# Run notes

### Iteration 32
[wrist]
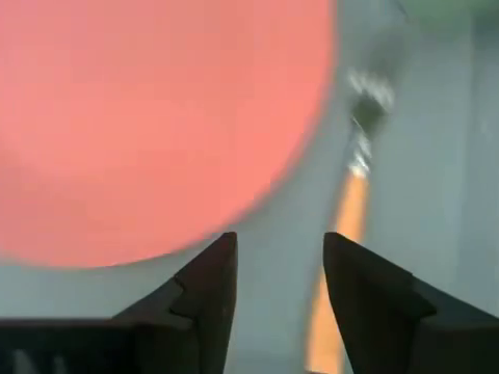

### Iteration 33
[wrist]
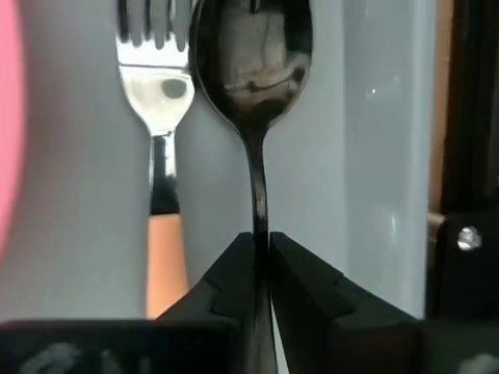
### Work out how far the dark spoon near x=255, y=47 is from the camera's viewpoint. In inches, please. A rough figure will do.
About 4 in.

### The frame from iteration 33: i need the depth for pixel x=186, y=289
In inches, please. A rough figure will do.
About 4 in.

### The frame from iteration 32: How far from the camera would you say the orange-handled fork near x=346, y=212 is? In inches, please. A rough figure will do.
About 7 in.

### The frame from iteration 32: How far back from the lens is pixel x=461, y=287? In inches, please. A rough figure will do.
About 8 in.

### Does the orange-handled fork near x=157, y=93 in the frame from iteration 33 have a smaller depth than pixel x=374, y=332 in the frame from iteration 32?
Nope.

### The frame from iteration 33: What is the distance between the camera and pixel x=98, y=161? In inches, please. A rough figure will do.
About 4 in.

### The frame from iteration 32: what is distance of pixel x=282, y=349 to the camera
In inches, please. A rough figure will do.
About 7 in.

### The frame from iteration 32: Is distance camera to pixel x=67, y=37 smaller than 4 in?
Nope.

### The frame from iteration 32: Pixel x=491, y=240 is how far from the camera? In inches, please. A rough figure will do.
About 7 in.

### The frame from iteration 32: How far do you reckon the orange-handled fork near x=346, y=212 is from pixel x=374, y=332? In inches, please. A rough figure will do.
About 5 in.

